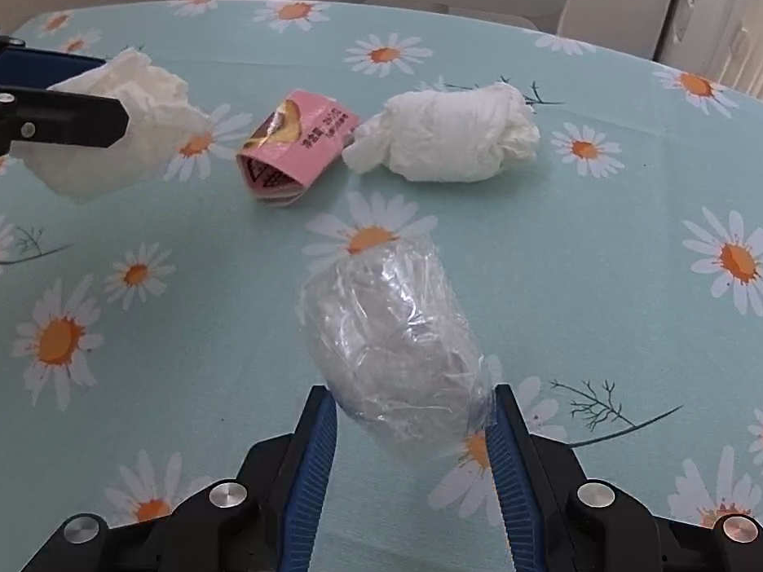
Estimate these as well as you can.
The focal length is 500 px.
Question: Depth of the pink peach-print carton from the viewer? Report lengths in centimetres. Round it. Answer in JSON.
Answer: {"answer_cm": 23}

Question: What is the maximum extent of the white tissue near 434,136? Report lengths in centimetres. Round it. Answer in JSON.
Answer: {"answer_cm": 9}

Question: Does the white tissue near 434,136 measure less than 2.7cm from side to side? Answer in JSON.
Answer: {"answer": false}

